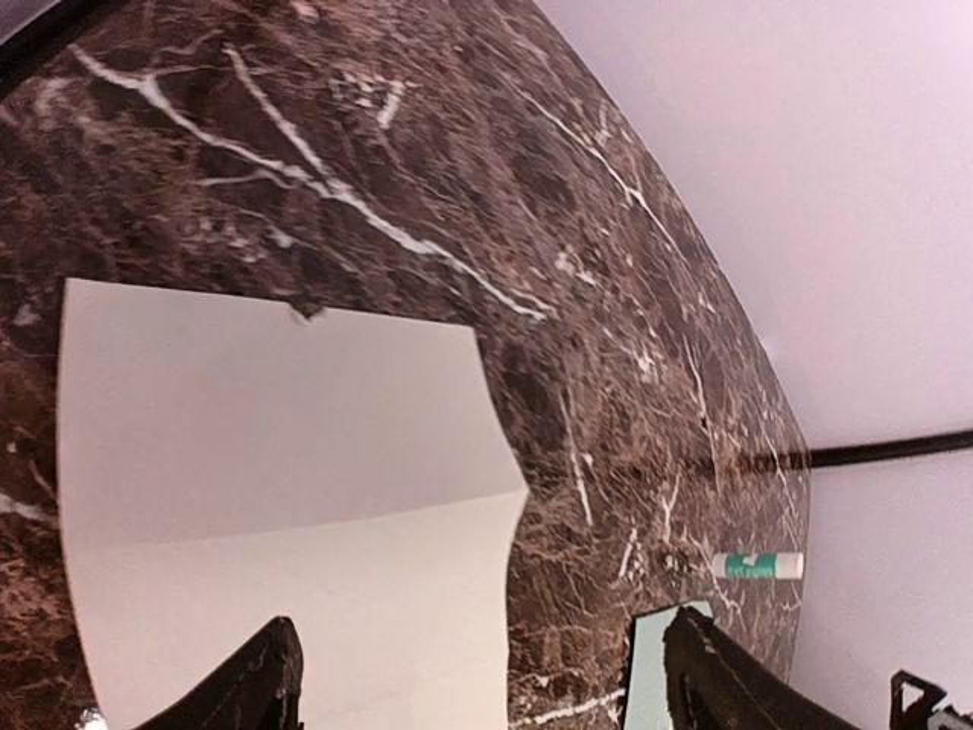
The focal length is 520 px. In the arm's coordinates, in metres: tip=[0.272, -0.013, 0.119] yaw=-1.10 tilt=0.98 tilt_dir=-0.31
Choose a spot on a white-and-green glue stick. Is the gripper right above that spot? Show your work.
White-and-green glue stick: pixel (782, 566)
Spot straight below the gripper: (266, 568)
Gap right in the image ≈ 0.417 m
Gap up in the image ≈ -0.064 m
Image right, in the arm's axes = (cos(yaw), sin(yaw)) = (cos(-1.10), sin(-1.10)) = (0.454, -0.891)
Image up, in the arm's axes = (-sin(yaw), cos(yaw)) = (0.891, 0.454)
Move = gap right * image right + gap up * image up = 0.417 * (0.454, -0.891) + (-0.064) * (0.891, 0.454) = (0.132, -0.401) m
Goal = tip + move = (0.272, -0.013) + (0.132, -0.401) = (0.404, -0.414) m
Distance to move = sqrt(0.132^2 + (-0.401)^2) = 0.422 m
Lined up (within 0.02 m)? 0.422 >= 0.02, so no
